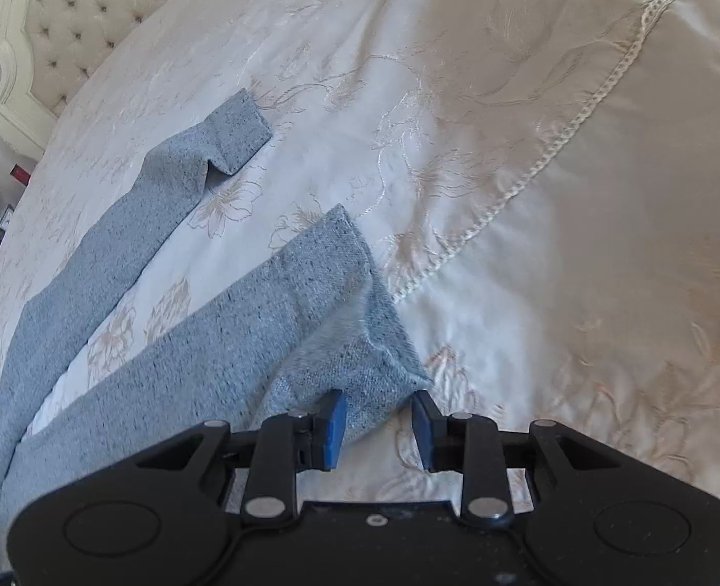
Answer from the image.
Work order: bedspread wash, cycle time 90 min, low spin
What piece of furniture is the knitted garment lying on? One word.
Bed

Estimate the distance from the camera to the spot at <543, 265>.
0.166 m

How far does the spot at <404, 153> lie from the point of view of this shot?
0.238 m

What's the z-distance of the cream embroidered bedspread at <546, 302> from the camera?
0.159 m

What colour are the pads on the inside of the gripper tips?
Blue

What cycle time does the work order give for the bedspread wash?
90 min

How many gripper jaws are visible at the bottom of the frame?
There are two gripper jaws.

